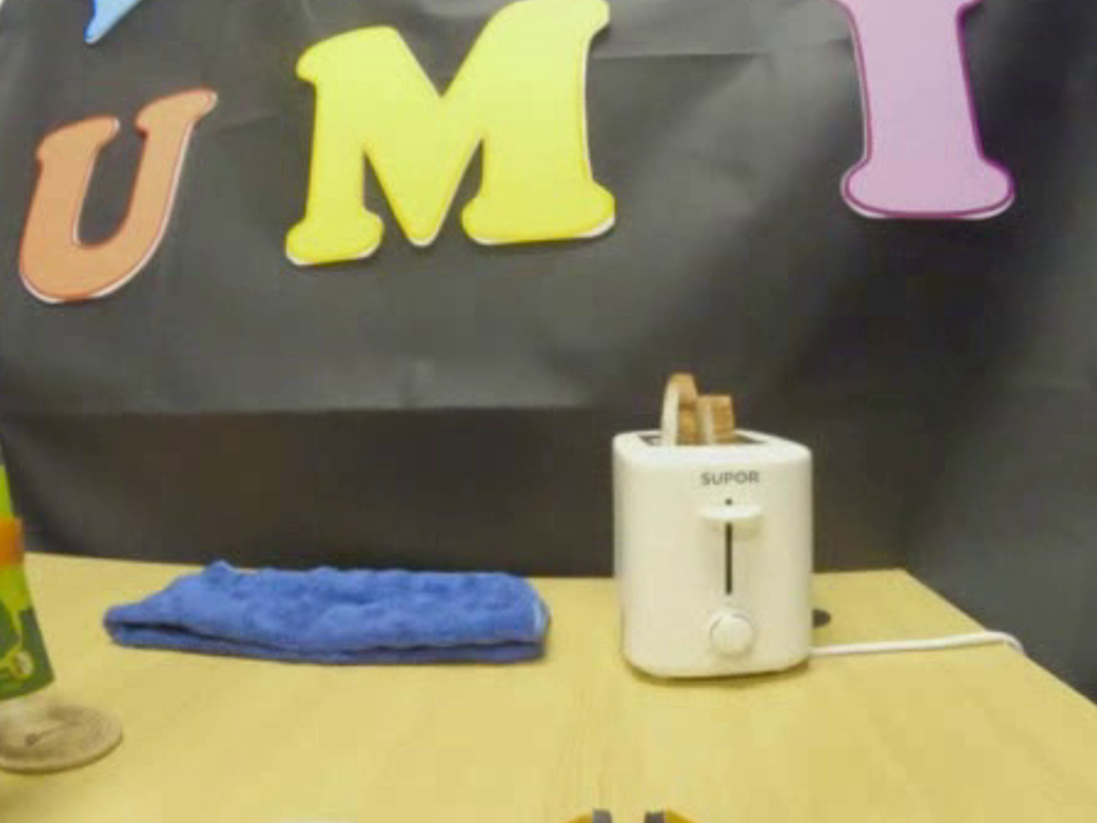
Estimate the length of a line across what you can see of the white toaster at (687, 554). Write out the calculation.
True size ≈ 12.7 cm
Opposite edges: (615, 554), (811, 554)
Apparent size = 811 - 615 = 196 px
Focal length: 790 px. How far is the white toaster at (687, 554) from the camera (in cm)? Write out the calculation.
Depth = focal length * true size / apparent size = 790 * 12.7 / 196 = 51.2 cm
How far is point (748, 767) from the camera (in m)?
0.375
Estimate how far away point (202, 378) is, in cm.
73.9
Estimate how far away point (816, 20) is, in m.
0.651
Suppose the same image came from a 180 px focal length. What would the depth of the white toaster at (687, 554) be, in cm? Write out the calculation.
Depth = focal length * true size / apparent size = 180 * 12.7 / 196 = 11.7 cm
